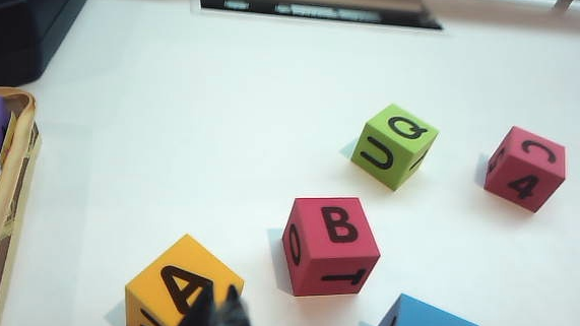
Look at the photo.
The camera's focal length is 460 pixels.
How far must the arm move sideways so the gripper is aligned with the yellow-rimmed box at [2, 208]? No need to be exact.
Should be 157 mm to the left.
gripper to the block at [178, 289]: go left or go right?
Left, as far as I can tell.
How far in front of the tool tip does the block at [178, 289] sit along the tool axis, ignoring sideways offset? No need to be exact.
Around 121 mm to go.
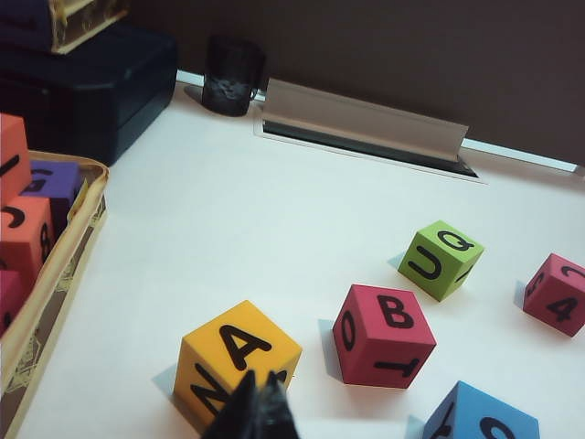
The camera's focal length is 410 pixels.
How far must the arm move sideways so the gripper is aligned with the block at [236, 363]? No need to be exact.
Should be 26 mm to the left.
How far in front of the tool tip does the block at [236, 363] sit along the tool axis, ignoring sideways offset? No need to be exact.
Around 95 mm to go.
